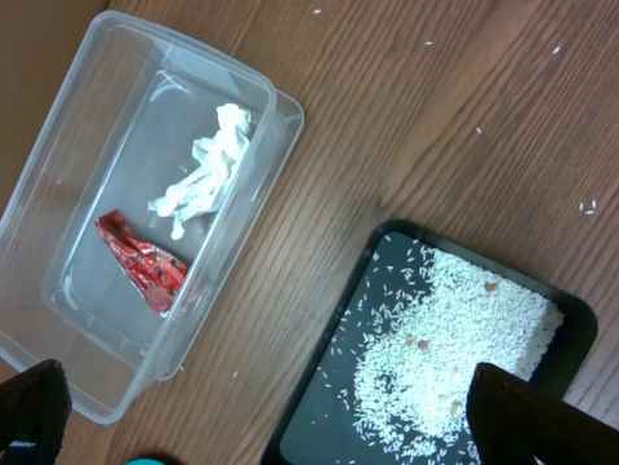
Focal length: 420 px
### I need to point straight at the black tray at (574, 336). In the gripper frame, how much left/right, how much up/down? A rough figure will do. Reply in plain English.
Go 10 in right and 6 in down.

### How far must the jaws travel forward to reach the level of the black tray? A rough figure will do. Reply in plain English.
Close to 8 in.

